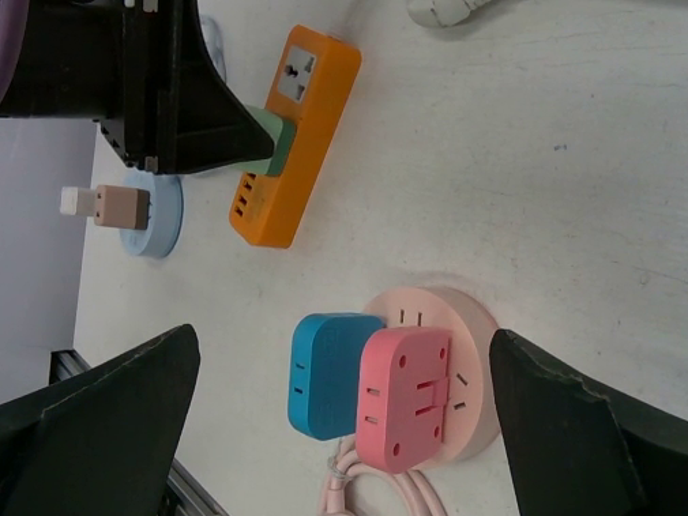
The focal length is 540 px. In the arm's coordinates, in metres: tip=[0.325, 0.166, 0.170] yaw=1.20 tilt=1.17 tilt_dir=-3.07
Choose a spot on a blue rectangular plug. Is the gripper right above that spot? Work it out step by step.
Blue rectangular plug: pixel (330, 341)
Where the gripper would land: (579, 337)
Offset right in the picture ≈ -0.096 m
Offset up in the picture ≈ -0.003 m
Picture right, in the arm's axes = (cos(yaw), sin(yaw)) = (cos(1.20), sin(1.20)) = (0.362, 0.932)
Picture up, in the arm's axes = (-sin(yaw), cos(yaw)) = (-0.932, 0.362)
Move = offset right × picture right + offset up × picture up = -0.096 × (0.362, 0.932) + (-0.003) × (-0.932, 0.362) = (-0.032, -0.091) m
New position = tip + move = (0.325, 0.166) + (-0.032, -0.091) = (0.293, 0.075) m
Length of the move = √((-0.032)² + (-0.091)²) = 0.096 m
Lined up (within 0.02 m)? 0.096 ≥ 0.02, so no
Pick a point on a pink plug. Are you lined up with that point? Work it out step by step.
Pink plug: pixel (402, 368)
Where the gripper would land: (579, 337)
Offset right in the picture ≈ -0.048 m
Offset up in the picture ≈ -0.014 m
Picture right, in the arm's axes = (cos(yaw), sin(yaw)) = (cos(1.20), sin(1.20)) = (0.362, 0.932)
Picture up, in the arm's axes = (-sin(yaw), cos(yaw)) = (-0.932, 0.362)
Move = offset right × picture right + offset up × picture up = -0.048 × (0.362, 0.932) + (-0.014) × (-0.932, 0.362) = (-0.004, -0.050) m
New position = tip + move = (0.325, 0.166) + (-0.004, -0.050) = (0.321, 0.116) m
Length of the move = √((-0.004)² + (-0.050)²) = 0.050 m
Lined up (within 0.02 m)? 0.050 ≥ 0.02, so no
